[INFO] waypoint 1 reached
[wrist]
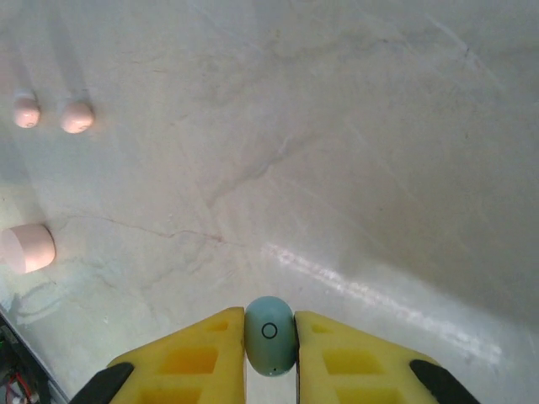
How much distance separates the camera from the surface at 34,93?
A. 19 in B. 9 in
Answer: B.
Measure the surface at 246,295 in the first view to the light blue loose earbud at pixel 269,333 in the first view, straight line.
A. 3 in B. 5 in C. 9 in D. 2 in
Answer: A.
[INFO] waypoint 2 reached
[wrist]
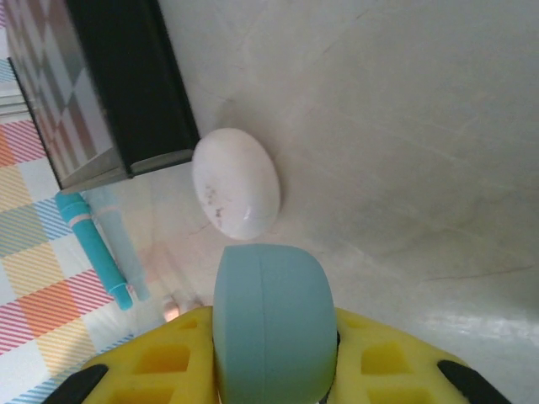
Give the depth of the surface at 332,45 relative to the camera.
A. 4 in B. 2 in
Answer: A.
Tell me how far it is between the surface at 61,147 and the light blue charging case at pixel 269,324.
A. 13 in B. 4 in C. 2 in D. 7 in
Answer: A.
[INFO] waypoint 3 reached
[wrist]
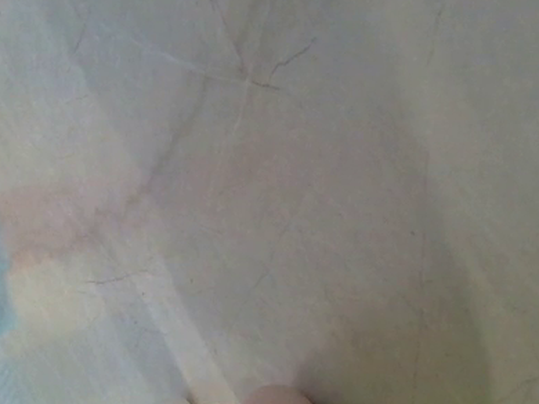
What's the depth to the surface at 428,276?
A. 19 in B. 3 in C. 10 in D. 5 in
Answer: B.
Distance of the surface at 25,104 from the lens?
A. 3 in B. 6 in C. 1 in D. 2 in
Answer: B.
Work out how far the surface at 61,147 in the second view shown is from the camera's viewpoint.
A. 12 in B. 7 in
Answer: A.
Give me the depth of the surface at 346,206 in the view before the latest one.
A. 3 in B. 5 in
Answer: B.
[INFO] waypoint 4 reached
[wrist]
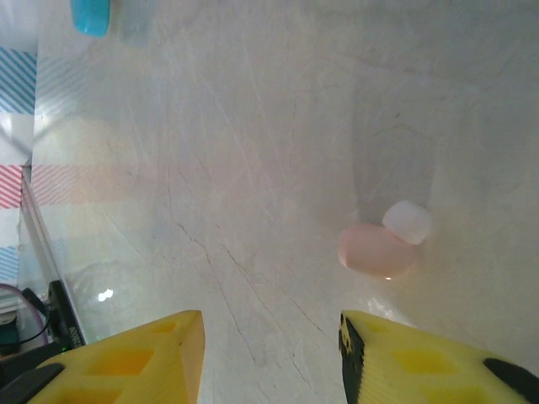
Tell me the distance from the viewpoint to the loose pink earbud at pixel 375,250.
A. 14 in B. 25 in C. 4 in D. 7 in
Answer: C.
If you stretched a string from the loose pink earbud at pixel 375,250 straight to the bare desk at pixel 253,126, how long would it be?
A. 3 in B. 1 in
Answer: A.
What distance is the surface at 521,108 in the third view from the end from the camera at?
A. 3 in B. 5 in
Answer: A.
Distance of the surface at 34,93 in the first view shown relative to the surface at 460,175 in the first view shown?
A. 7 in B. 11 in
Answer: B.
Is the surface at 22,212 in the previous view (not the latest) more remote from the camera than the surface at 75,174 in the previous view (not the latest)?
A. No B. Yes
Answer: B.
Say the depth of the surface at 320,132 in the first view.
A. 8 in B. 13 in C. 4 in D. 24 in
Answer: C.
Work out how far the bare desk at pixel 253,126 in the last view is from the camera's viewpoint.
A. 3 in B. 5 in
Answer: B.
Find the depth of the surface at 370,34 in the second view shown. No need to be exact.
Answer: 3 in
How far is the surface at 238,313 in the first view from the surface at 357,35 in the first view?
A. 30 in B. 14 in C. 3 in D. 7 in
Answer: C.
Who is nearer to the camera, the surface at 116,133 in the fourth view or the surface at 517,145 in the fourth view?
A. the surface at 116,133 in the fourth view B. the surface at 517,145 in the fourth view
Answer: B.
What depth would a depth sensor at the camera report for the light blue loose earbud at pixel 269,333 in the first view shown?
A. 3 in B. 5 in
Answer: A.
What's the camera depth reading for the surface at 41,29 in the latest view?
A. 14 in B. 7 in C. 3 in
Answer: A.
